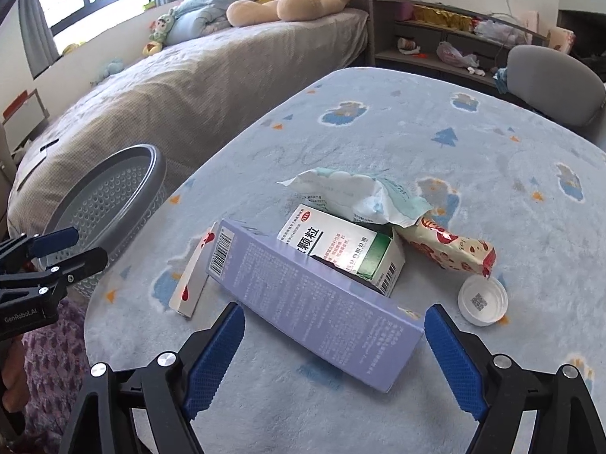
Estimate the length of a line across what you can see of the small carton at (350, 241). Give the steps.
Real span ≈ 9.1 cm
Edges: (294, 213), (401, 268)
Span in the image = √((401 - 294)² + (268 - 213)²) = 120 px
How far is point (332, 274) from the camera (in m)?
0.157
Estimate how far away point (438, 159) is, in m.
0.283
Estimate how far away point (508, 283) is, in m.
0.184
